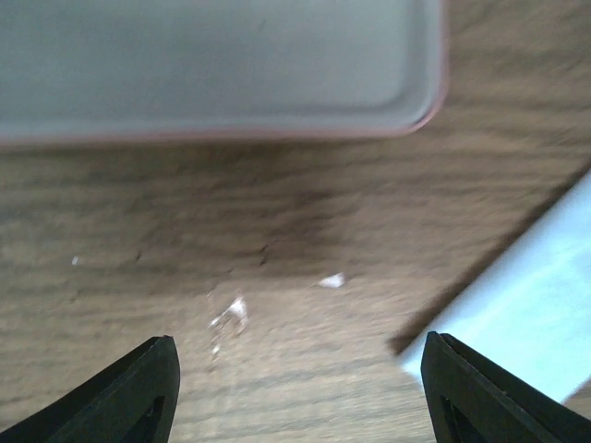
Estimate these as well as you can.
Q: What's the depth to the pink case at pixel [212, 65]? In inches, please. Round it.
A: 5 inches or so.
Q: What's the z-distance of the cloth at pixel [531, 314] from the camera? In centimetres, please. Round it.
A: Roughly 15 centimetres from the viewpoint.
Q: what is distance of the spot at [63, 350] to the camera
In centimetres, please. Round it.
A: Depth: 13 centimetres.
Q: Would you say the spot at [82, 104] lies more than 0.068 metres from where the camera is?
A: Yes
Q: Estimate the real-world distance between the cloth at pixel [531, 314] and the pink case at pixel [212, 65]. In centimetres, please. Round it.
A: I get 16 centimetres.
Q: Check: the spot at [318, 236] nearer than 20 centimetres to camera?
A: Yes
